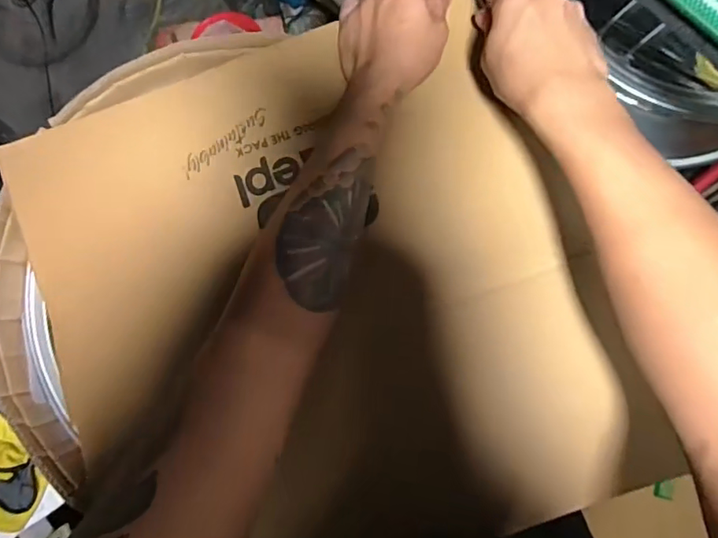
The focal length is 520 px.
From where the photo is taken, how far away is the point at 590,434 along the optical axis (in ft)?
1.477

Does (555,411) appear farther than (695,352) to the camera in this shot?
Yes

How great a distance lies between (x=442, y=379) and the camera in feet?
1.586

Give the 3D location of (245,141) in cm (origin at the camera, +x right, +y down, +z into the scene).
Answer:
(-11.1, -12.2, 49.1)

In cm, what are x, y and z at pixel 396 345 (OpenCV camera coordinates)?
(3.2, 7.0, 48.8)

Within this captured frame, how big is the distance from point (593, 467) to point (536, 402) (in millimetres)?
62

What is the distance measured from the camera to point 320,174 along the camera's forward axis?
0.419 meters

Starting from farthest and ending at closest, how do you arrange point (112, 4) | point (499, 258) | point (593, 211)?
point (112, 4) > point (499, 258) > point (593, 211)

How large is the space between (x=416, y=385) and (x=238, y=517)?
22.3 cm

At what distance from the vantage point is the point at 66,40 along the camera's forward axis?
1.760 m

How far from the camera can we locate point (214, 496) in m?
0.299

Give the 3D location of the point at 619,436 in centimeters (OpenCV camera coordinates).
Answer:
(20.6, 13.3, 45.0)

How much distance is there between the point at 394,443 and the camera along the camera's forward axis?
18.81 inches

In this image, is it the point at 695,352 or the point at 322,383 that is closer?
the point at 695,352

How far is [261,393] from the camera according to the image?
0.356 metres

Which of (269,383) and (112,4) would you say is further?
(112,4)

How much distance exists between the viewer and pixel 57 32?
176.5 cm

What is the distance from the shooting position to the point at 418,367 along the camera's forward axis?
1.596 ft

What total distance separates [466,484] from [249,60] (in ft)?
1.404

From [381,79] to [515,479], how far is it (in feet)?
1.152

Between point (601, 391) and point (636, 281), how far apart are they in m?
0.152

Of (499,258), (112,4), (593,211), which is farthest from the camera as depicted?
(112,4)

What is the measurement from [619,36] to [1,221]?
2.597 ft
